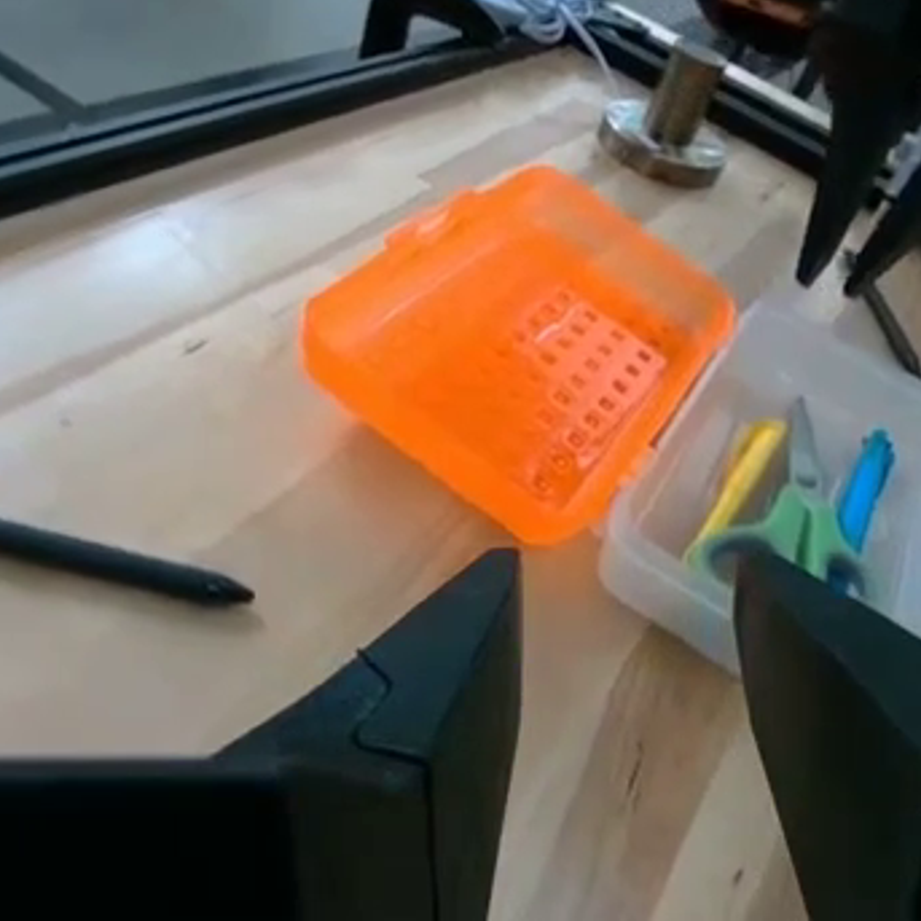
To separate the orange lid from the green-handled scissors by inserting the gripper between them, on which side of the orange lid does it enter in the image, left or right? Right
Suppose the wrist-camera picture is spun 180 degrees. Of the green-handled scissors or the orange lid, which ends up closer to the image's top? The green-handled scissors
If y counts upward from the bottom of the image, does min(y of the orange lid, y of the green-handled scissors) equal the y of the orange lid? No
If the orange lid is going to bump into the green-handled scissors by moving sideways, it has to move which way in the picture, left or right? Right
